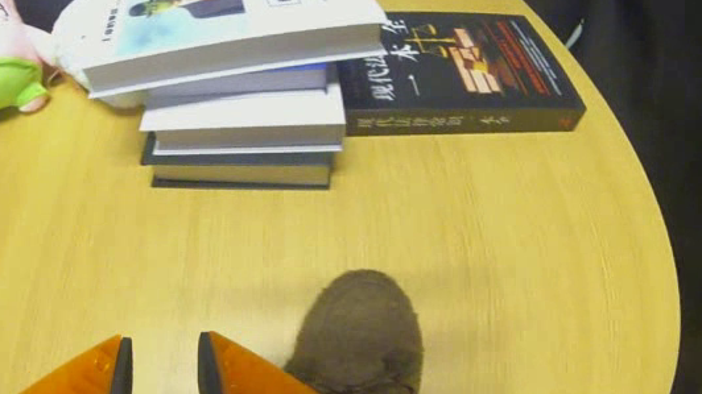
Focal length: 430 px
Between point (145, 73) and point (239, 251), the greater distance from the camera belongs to point (239, 251).
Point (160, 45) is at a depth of 286 millimeters.
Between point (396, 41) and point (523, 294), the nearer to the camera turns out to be point (523, 294).
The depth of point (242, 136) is 339 millimeters.
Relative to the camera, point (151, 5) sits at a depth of 324 millimeters.
